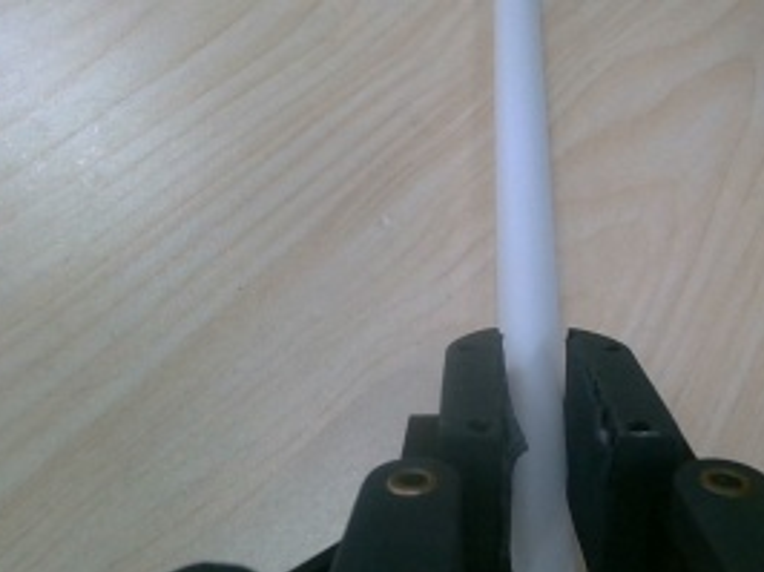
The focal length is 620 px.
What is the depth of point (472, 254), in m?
0.13
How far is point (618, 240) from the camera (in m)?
0.14
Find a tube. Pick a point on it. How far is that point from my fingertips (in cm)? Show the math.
Where the fingertips would meet: pixel (530, 381), depth ≈ 11.2 cm
Tube: pixel (529, 217), depth ≈ 13.1 cm
Forward = object depth - fingertip depth = 13.1 - 11.2 = 1.9 cm
Right of the fingertips ≈ 0.2 cm
Down from the fingertips ≈ -3.3 cm
Distance = √(forward² + right² + down²) = √(1.9² + 0.2² + (-3.3)²) = 3.8 cm
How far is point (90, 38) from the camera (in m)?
0.16
